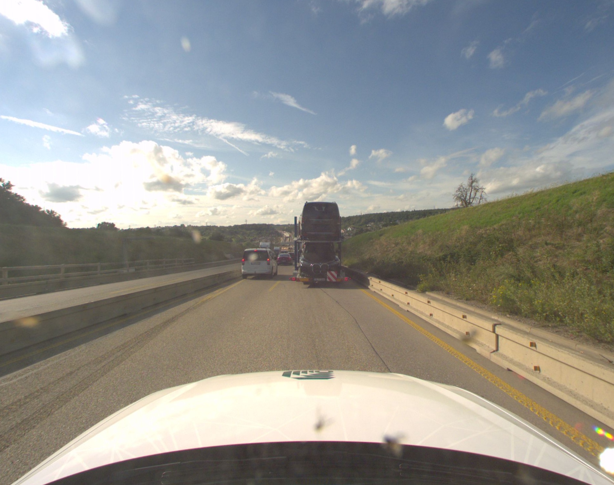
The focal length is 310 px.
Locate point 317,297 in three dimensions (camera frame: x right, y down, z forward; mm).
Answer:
(354, 1823, 10432)

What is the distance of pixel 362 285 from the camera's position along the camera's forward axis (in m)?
13.8

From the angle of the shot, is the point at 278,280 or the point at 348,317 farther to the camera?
the point at 278,280

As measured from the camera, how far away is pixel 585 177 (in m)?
20.6

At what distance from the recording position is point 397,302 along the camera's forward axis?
346 inches

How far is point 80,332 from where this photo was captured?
19.7 feet

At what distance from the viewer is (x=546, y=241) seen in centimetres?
1496

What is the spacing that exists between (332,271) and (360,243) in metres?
52.9

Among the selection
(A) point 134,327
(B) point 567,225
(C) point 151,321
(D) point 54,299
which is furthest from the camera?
(B) point 567,225

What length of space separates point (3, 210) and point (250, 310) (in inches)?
3943

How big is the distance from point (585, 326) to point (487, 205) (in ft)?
93.4

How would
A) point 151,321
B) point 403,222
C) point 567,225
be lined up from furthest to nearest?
point 403,222, point 567,225, point 151,321

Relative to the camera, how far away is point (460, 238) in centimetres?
2084

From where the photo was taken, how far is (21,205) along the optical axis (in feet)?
249

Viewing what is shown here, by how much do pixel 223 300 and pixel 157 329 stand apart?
12.3ft

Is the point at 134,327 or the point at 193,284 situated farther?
the point at 193,284

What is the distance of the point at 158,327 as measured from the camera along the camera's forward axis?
6.49m

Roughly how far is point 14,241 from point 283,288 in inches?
2488

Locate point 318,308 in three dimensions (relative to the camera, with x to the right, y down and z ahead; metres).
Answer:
(0.32, 1.77, 8.36)

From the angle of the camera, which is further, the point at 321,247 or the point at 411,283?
the point at 321,247

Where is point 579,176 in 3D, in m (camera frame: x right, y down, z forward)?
(17.80, -4.25, 20.77)

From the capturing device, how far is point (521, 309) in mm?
6494

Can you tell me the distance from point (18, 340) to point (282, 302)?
19.9 feet
